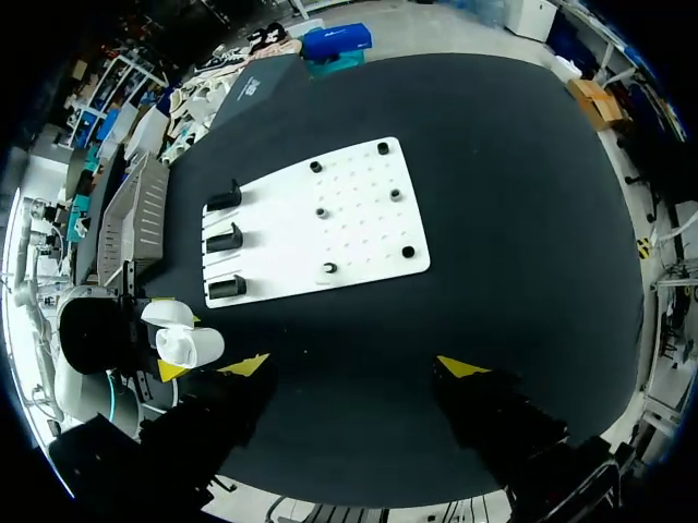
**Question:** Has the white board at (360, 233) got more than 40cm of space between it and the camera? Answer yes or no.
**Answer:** no

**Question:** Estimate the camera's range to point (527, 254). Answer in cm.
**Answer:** 19.9cm

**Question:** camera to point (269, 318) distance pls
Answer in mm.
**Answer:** 264mm

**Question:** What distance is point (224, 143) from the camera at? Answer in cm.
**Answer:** 31.2cm

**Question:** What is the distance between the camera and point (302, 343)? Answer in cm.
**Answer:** 25.2cm

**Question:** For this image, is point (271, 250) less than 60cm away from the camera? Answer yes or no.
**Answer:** yes

